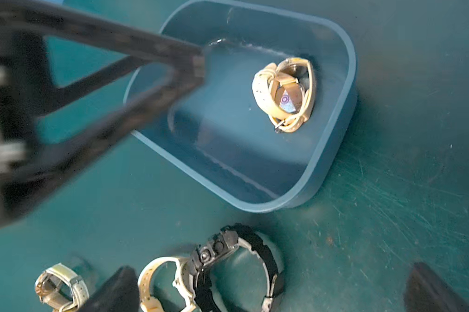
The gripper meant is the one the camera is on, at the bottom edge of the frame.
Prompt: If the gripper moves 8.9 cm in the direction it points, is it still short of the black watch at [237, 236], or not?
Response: yes

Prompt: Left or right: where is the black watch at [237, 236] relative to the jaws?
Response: left

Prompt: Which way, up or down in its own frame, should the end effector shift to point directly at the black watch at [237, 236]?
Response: down

